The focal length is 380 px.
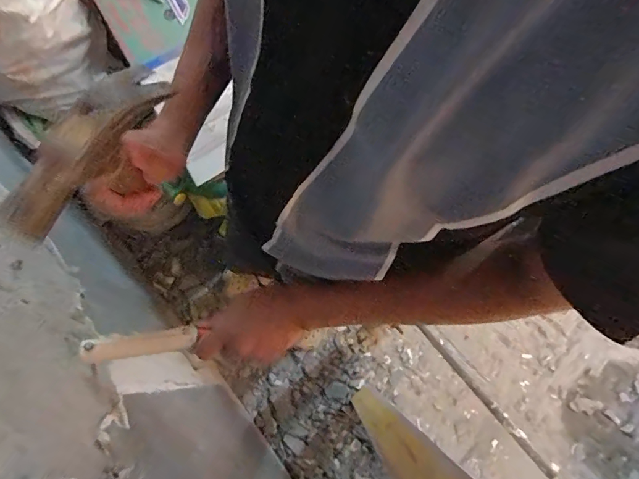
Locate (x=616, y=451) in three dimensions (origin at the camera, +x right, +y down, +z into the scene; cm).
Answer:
(88.3, 63.7, 124.3)

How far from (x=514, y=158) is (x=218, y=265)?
48.42 inches

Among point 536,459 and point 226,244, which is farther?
point 226,244

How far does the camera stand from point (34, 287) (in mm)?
460

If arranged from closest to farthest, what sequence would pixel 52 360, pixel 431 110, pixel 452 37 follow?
pixel 452 37, pixel 431 110, pixel 52 360

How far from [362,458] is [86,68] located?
127.1cm

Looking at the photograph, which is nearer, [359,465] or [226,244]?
[359,465]

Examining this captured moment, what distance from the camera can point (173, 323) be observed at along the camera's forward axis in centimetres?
120.0

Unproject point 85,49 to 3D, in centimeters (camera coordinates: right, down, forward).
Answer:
(-50.8, -41.1, 78.8)

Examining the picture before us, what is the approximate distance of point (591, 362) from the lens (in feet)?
4.373

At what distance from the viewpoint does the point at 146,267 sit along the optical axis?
124.4cm

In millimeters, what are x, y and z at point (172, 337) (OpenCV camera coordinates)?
(-172, 115, 434)

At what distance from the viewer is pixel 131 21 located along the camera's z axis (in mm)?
752

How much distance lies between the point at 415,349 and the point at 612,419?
619mm

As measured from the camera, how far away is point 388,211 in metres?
0.278

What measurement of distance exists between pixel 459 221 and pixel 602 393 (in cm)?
140.1

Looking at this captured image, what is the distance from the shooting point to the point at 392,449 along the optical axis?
2.041ft

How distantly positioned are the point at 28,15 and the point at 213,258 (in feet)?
2.741

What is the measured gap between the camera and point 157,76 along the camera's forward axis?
74.9 cm

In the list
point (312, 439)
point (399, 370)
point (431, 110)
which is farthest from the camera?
point (399, 370)

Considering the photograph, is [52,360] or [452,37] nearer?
[452,37]

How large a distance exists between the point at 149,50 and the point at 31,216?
2.308 feet

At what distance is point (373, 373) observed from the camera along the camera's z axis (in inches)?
50.05
